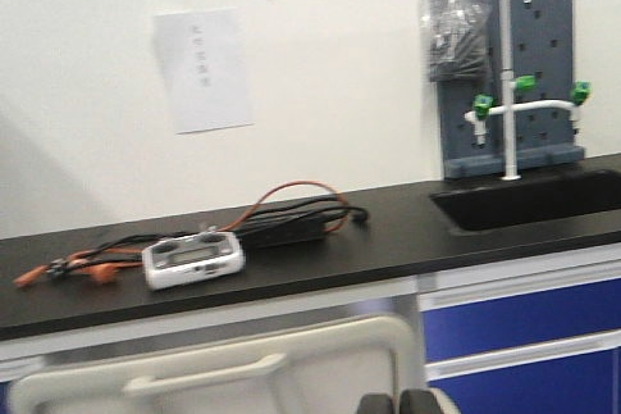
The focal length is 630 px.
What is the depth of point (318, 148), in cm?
174.0
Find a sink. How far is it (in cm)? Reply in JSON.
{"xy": [556, 199], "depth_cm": 164.2}
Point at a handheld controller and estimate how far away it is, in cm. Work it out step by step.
Position in the image: (192, 258)
Edges: (142, 269), (242, 248)
Span in pixels = sqrt((242 - 142)^2 + (269 - 248)^2) = 102 px
Actual span: about 17.5 cm
Distance from the camera = focal length * actual span / span in pixels = 630 * 17.5 / 102 = 108.1 cm
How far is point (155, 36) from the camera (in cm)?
157.7
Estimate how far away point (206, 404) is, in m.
0.661
